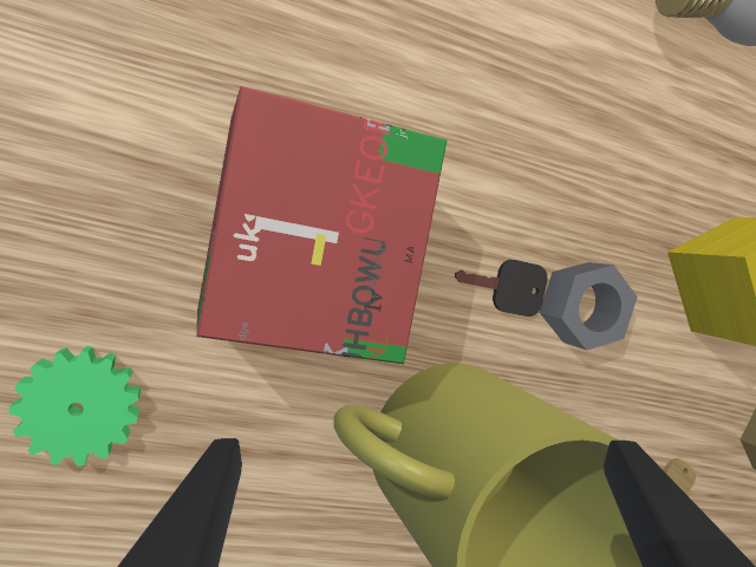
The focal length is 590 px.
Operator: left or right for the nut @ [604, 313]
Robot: Should be right.
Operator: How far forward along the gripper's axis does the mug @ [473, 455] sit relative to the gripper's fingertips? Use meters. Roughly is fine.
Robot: About 0.07 meters.
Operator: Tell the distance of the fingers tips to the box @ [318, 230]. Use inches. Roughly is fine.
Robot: I estimate 4 inches.
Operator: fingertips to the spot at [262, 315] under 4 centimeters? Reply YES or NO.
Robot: NO
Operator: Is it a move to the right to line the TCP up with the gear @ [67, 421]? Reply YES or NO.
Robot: NO
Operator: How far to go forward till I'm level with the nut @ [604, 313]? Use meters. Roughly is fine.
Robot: 0.17 meters forward.
